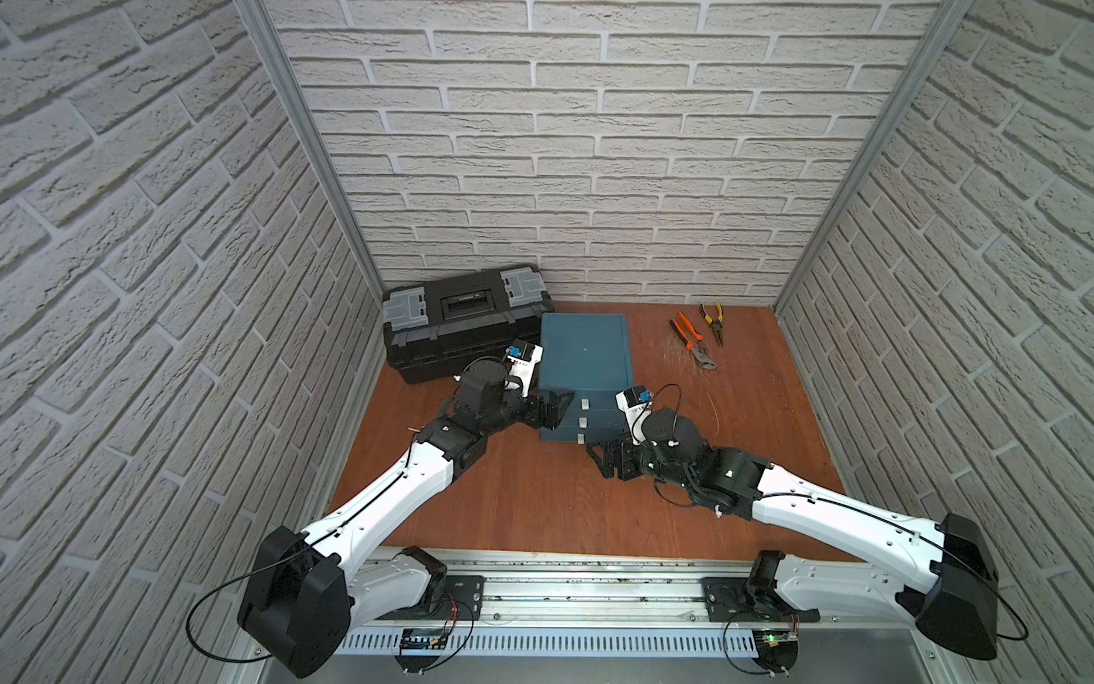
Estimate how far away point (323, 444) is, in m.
0.970
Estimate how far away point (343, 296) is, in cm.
104.3
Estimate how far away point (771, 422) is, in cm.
99.3
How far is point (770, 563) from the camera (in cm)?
67.0
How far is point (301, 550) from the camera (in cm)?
42.7
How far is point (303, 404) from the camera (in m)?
0.883
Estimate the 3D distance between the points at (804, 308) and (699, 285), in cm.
29.1
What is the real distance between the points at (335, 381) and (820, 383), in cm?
123.1
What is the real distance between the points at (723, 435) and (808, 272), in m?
0.525
